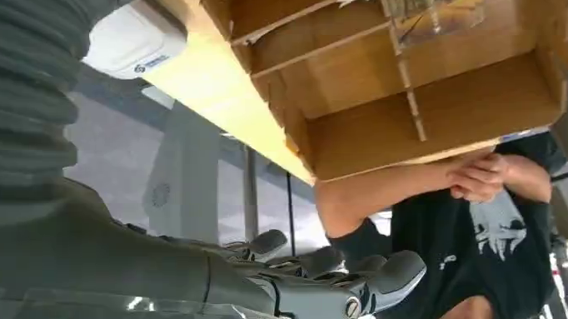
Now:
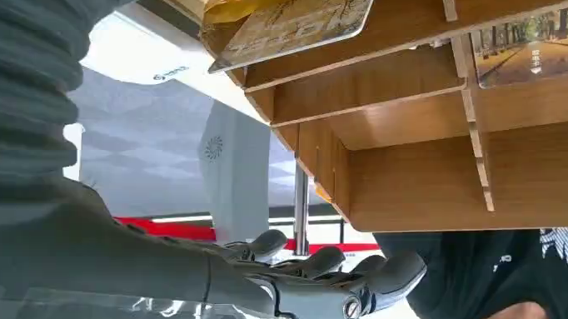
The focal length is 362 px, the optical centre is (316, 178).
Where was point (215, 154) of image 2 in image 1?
[161, 202]
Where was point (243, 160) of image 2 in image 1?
[192, 204]
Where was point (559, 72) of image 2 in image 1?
[452, 30]
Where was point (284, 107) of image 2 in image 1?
[260, 61]
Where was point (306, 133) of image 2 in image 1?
[275, 93]
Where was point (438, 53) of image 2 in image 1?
[370, 5]
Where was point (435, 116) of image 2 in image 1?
[372, 77]
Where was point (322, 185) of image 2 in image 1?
[291, 136]
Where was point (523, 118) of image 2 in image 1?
[435, 73]
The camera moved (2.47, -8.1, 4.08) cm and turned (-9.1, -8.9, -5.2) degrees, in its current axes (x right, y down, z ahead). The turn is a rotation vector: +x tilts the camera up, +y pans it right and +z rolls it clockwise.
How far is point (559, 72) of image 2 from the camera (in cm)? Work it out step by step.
Same point in image 1: (452, 30)
Lens distortion: small
Without the rotation = (452, 30) rotated by (9.1, 8.9, 5.2) degrees = (555, -40)
Disparity in y = -40 - 72 = -112 px
Pixels from centre = -40 - 178 = -218 px
Depth = (focal length × move down - pixels from centre × move ahead) / disparity = (362 × (-8.1) - (-218) × 4.08) / (-112) = (-2932.2 - (-889.44)) / (-112) = -2042.76 / (-112) = 18.2 cm
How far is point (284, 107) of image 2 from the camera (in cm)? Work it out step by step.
Same point in image 1: (260, 61)
Lens distortion: small
Without the rotation = (260, 61) rotated by (9.1, 8.9, 5.2) degrees = (329, -7)
Disparity in y = -7 - 107 = -114 px
Pixels from centre = -7 - 178 = -185 px
Depth = (focal length × move down - pixels from centre × move ahead) / disparity = (362 × (-8.1) - (-185) × 4.08) / (-114) = (-2932.2 - (-754.8)) / (-114) = -2177.4 / (-114) = 19.1 cm
